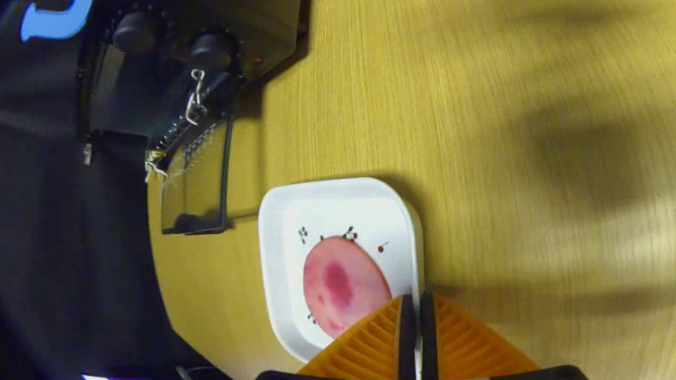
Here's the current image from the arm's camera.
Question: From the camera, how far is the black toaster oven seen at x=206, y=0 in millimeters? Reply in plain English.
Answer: That's 158 mm.

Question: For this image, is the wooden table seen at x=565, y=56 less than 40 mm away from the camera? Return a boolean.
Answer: False

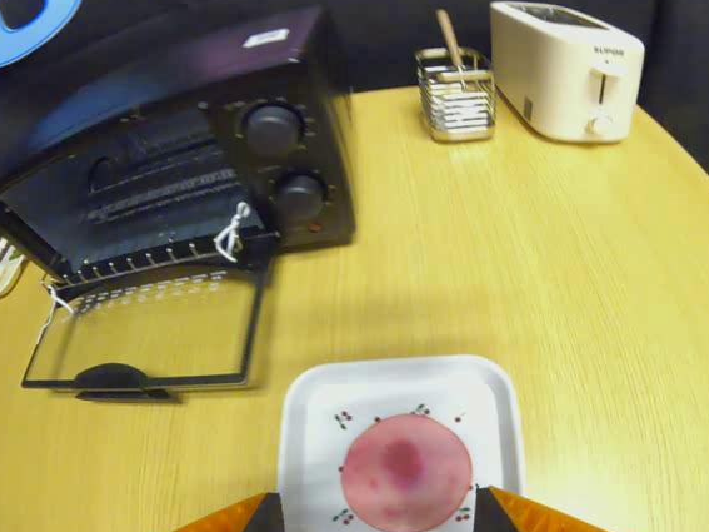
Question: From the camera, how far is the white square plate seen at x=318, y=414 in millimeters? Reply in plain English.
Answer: That's 267 mm.

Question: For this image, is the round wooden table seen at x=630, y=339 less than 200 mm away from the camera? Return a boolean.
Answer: False

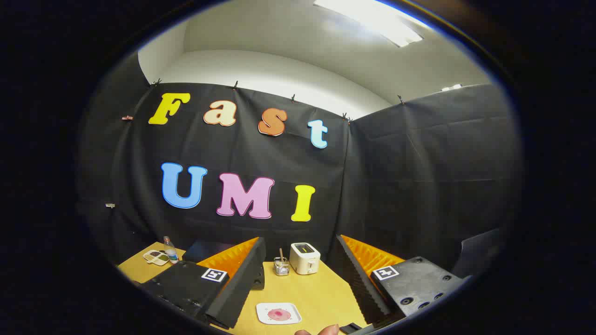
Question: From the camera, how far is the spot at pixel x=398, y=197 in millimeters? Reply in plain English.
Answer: That's 867 mm.

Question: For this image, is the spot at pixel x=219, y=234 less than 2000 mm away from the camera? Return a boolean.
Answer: True

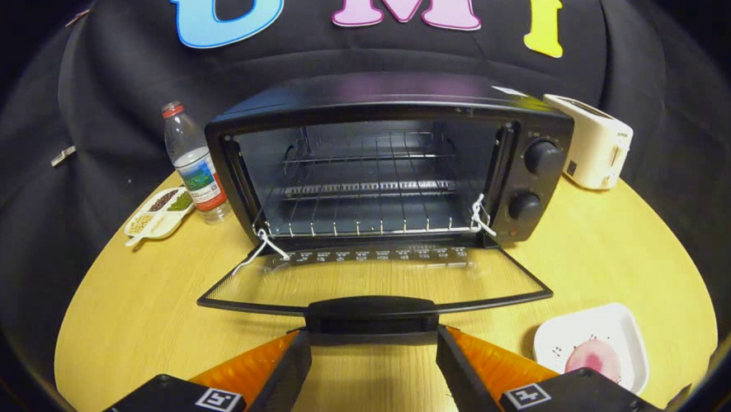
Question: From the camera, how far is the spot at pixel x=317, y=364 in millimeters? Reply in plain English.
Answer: That's 217 mm.

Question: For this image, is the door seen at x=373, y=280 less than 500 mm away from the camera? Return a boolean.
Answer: True

